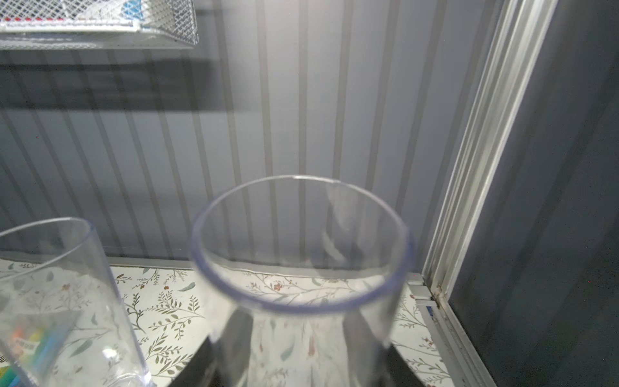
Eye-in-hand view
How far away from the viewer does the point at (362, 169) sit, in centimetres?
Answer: 36
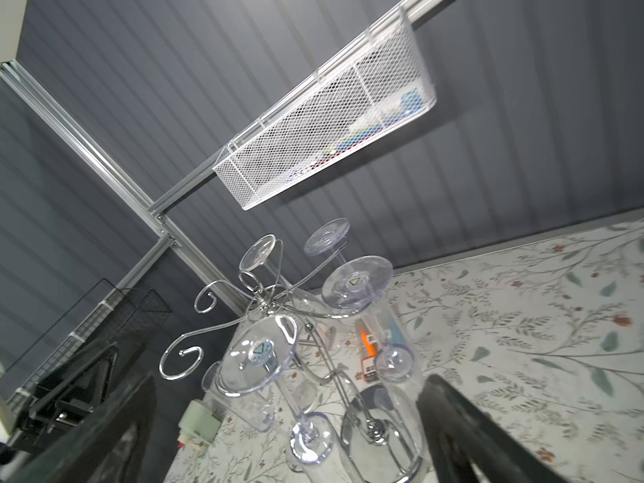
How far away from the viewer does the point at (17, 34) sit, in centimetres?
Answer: 54
